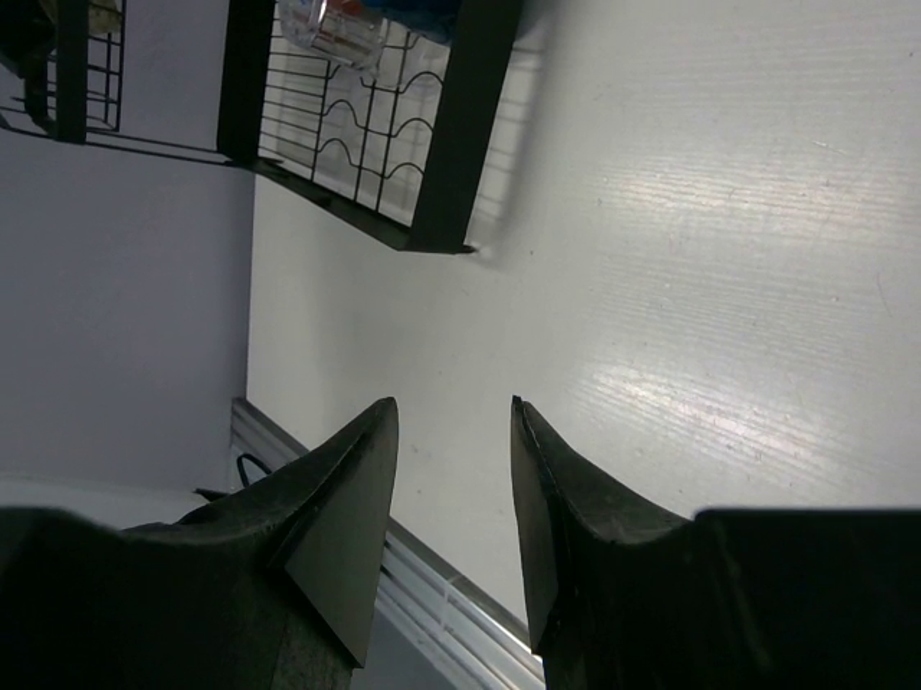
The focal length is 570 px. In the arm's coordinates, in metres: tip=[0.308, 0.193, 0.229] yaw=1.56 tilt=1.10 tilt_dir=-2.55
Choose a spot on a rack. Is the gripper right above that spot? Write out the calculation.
Rack: pixel (384, 151)
Going straight down, the gripper lands at: (772, 363)
Offset right in the picture ≈ -0.311 m
Offset up in the picture ≈ 0.168 m
Picture right, in the arm's axes = (cos(yaw), sin(yaw)) = (cos(1.56), sin(1.56)) = (0.011, 1.000)
Picture up, in the arm's axes = (-sin(yaw), cos(yaw)) = (-1.000, 0.011)
Move = offset right × picture right + offset up × picture up = -0.311 × (0.011, 1.000) + 0.168 × (-1.000, 0.011) = (-0.171, -0.309) m
Goal = tip + move = (0.308, 0.193) + (-0.171, -0.309) = (0.137, -0.116) m
Length of the move = √((-0.171)² + (-0.309)²) = 0.353 m
Lined up (within 0.02 m)? 0.353 ≥ 0.02, so no
